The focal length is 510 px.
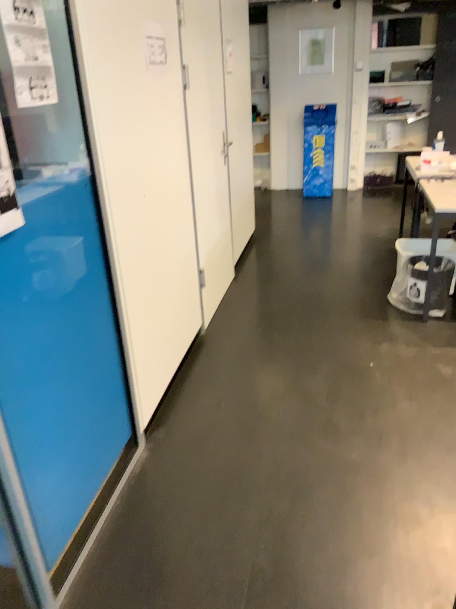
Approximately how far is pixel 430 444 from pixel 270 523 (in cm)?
80

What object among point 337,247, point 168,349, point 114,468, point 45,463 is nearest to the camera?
point 45,463

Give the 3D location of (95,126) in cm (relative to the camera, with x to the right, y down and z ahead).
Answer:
(-46, -60, 179)

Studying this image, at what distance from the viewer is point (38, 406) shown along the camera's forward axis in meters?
1.51

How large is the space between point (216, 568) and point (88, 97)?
5.40 feet

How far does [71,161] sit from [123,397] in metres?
0.97

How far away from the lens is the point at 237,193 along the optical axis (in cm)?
416

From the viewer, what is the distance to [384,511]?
1.87 meters

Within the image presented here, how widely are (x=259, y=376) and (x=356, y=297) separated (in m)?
1.20

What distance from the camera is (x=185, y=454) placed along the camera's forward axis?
221 cm

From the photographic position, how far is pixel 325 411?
2430mm

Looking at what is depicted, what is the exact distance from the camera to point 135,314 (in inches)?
83.3

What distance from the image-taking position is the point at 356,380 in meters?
2.65

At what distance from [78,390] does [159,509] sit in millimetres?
576

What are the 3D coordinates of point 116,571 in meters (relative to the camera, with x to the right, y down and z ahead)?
(-0.37, 0.91, 1.69)

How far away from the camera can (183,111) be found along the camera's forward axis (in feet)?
8.92

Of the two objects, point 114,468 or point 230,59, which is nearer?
point 114,468

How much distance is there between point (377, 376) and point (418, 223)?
4.94 feet

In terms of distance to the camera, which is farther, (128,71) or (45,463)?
(128,71)

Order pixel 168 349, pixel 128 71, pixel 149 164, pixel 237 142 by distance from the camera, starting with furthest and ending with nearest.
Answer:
pixel 237 142
pixel 168 349
pixel 149 164
pixel 128 71

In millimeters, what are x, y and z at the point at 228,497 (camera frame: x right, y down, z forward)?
(4, 771, 1970)

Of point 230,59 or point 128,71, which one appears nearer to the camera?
point 128,71

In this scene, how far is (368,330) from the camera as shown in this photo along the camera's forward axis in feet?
10.3
